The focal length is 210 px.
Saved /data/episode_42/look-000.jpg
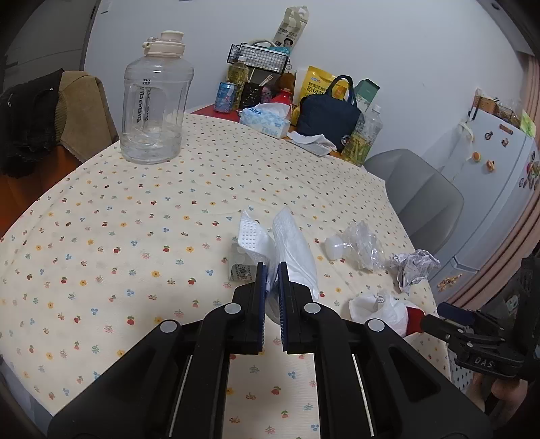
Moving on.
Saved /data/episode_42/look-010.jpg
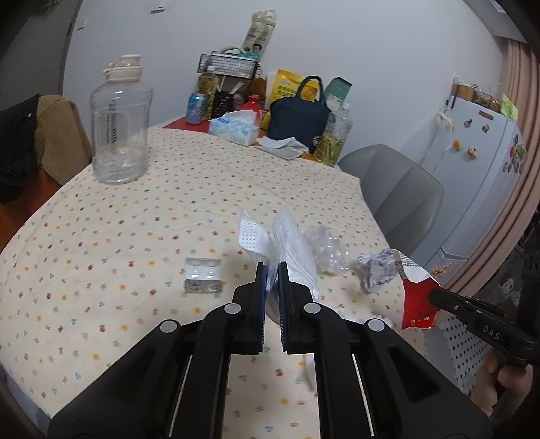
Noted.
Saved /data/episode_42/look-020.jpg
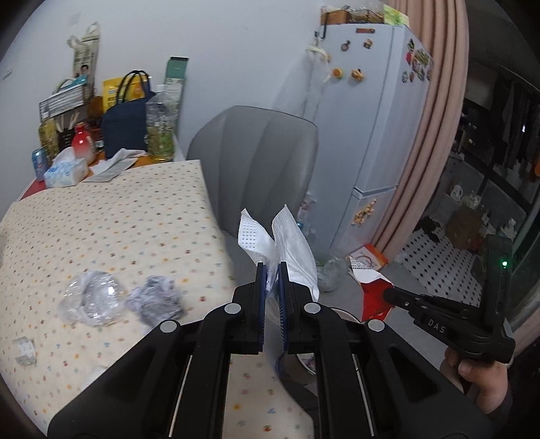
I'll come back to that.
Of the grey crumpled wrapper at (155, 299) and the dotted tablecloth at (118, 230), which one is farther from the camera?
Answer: dotted tablecloth
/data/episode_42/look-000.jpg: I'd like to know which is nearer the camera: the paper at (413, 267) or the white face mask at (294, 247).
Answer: white face mask
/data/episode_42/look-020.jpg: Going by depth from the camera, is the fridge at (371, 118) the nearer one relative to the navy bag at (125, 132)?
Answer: Nope.
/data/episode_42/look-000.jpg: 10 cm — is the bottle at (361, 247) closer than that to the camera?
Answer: Nope.
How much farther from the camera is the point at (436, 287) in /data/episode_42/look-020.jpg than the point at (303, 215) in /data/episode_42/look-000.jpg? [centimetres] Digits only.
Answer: 88.8
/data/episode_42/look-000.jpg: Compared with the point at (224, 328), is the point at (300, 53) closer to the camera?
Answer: Nope.
